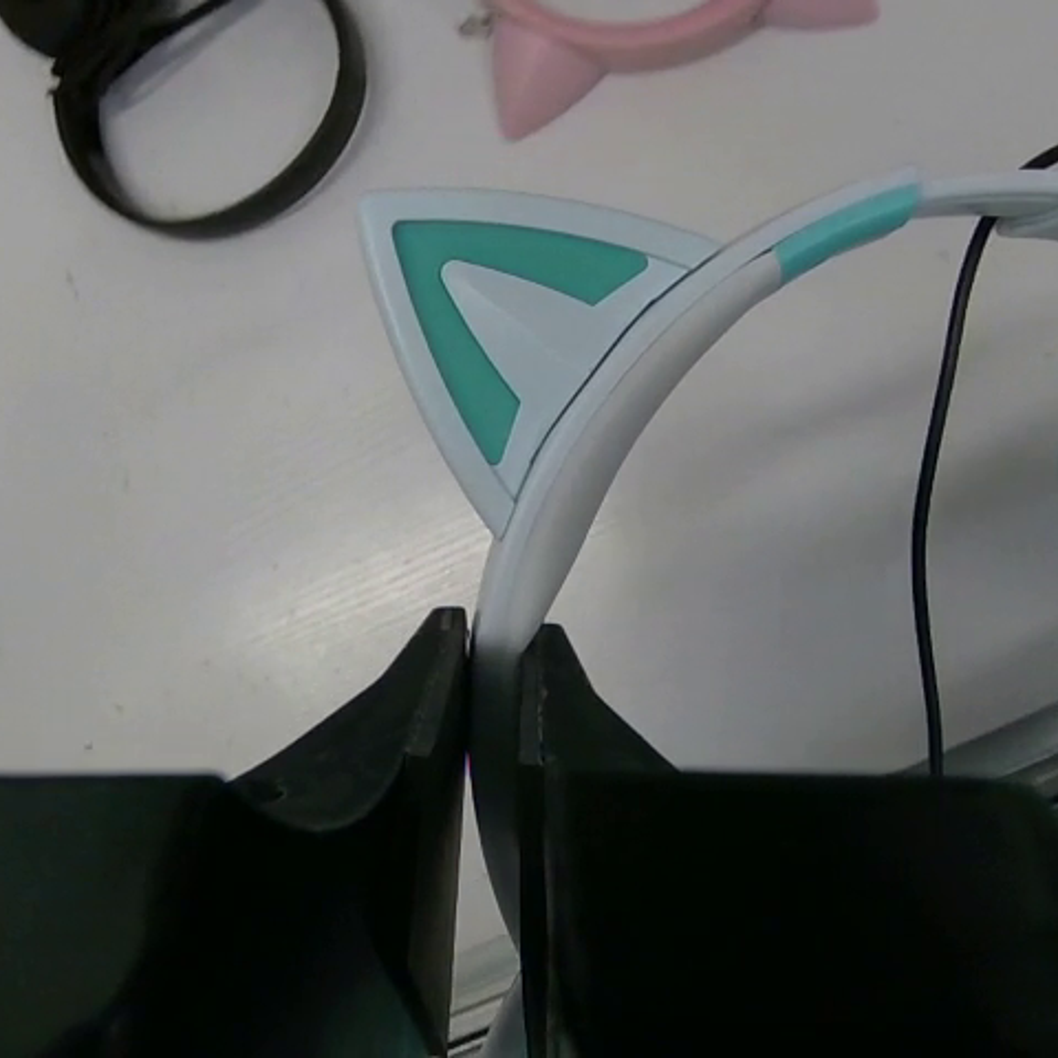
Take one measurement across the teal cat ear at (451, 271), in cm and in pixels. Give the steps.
Physical size: about 4.1 cm
Edges: (360, 203), (589, 376)
Size in pixels = sqrt((589 - 360)^2 + (376 - 203)^2) = 287 px
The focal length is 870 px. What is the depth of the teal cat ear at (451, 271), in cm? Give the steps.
Distance from the camera = focal length * physical size / size in pixels = 870 * 4.1 / 287 = 12.4 cm
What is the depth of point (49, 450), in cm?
42.7
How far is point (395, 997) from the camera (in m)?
0.07
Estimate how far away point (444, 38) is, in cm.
40.2
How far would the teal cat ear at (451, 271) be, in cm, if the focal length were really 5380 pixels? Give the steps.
Distance from the camera = focal length * physical size / size in pixels = 5380 * 4.1 / 287 = 76.9 cm
